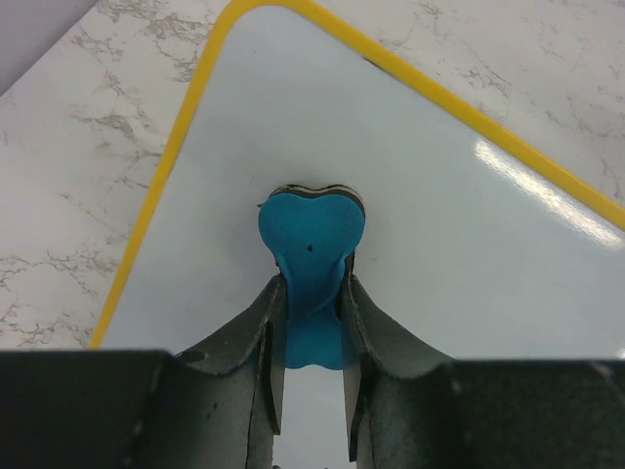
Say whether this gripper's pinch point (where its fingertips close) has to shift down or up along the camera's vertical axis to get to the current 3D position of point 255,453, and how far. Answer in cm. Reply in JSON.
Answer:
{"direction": "down", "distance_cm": 2.5}

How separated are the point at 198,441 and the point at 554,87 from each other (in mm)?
448

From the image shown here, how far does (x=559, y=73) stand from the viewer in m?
0.382

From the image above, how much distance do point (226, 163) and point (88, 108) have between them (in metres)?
0.227

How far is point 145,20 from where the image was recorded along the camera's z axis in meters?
0.330

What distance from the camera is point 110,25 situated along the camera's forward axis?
324 mm

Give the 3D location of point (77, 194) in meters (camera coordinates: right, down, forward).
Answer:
(-0.186, -0.032, 0.294)

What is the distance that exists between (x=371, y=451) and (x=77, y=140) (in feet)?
1.075

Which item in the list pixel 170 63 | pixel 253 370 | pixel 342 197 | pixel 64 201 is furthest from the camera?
pixel 170 63

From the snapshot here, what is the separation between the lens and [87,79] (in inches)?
12.29

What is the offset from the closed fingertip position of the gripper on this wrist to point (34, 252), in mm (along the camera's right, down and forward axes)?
(-209, -6, 132)

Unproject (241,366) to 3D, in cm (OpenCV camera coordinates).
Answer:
(-1.3, 2.2, 6.4)

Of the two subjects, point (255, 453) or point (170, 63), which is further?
point (170, 63)

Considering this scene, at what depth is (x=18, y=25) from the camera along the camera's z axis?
0.947 ft

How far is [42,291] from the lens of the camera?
0.277 m

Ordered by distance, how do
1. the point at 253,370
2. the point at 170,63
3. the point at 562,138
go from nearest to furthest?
the point at 253,370, the point at 170,63, the point at 562,138

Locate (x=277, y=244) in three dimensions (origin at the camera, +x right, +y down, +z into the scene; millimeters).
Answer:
(-14, 3, 135)

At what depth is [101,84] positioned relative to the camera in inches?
12.33

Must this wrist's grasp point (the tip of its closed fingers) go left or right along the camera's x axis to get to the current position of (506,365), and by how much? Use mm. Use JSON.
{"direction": "right", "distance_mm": 19}

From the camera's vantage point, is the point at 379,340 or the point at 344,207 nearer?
the point at 379,340

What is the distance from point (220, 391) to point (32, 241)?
0.311 meters

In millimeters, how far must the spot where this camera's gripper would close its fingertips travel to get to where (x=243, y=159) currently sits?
57

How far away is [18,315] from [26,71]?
0.194 meters

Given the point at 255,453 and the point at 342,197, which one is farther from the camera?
the point at 342,197

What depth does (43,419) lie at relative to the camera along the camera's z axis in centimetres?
3.1

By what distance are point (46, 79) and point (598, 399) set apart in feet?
1.294

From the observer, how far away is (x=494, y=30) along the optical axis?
38.0 centimetres
